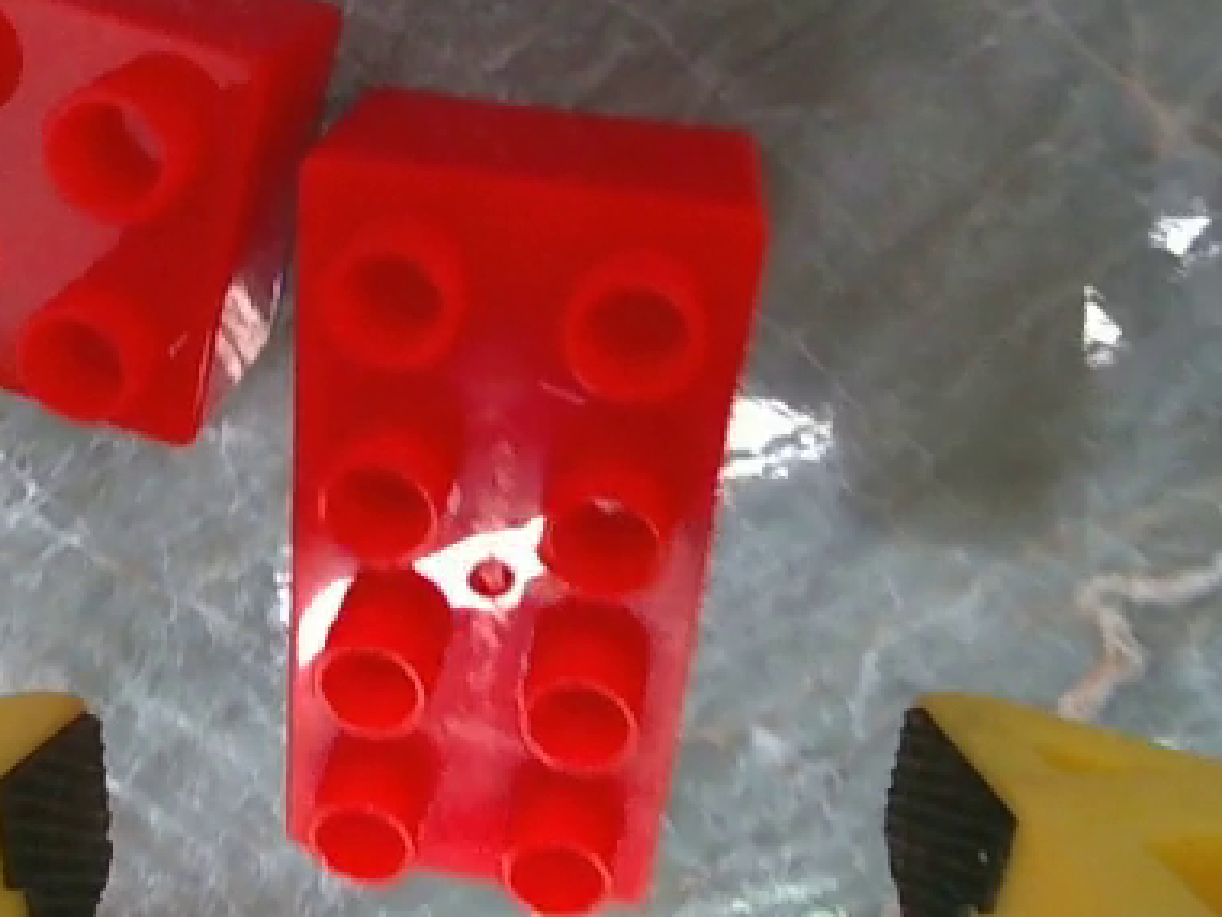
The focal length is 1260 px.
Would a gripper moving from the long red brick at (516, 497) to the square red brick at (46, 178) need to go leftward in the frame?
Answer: yes
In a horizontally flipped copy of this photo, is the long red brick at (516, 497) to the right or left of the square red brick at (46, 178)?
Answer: left
